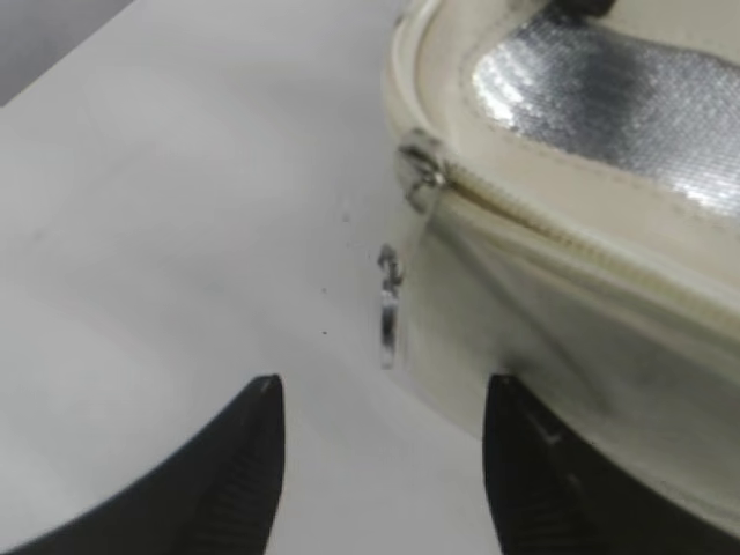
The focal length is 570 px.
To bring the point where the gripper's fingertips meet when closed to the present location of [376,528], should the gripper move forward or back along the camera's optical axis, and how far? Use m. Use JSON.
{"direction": "forward", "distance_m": 0.059}

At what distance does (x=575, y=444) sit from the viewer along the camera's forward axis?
0.089 m

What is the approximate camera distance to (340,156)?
0.832 feet

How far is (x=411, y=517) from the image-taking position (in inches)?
7.12

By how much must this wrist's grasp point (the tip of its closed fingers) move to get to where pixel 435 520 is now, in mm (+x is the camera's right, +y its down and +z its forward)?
(17, 49, 60)

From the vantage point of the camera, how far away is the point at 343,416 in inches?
7.76

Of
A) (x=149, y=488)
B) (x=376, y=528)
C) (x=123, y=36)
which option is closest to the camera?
(x=149, y=488)

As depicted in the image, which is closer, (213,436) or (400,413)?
(213,436)

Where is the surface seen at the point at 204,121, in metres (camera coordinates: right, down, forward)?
(-0.079, -0.065, 0.266)

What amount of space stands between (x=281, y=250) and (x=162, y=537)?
0.171 meters

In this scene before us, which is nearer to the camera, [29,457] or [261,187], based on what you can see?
[29,457]

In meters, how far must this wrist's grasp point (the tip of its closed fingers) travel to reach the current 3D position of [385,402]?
0.081

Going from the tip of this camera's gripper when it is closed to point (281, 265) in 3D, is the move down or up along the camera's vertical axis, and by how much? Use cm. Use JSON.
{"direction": "up", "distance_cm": 3.1}

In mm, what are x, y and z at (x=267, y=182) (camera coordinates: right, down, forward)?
(-46, -35, 248)

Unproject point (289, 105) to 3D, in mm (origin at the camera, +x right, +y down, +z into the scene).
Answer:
(-39, -74, 269)

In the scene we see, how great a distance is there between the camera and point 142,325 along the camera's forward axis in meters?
0.216

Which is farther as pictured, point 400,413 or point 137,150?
point 137,150

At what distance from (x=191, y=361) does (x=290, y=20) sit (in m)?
0.186

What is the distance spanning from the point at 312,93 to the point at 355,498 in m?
0.182

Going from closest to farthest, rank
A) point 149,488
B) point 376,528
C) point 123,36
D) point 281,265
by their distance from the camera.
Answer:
point 149,488 < point 376,528 < point 281,265 < point 123,36

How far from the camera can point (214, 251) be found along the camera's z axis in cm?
23.2

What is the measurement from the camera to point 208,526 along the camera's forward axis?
2.86 inches

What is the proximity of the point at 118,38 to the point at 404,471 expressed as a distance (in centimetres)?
25.6

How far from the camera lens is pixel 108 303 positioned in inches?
8.73

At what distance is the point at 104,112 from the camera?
270mm

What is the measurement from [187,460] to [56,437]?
0.144 metres

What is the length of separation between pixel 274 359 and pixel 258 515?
110mm
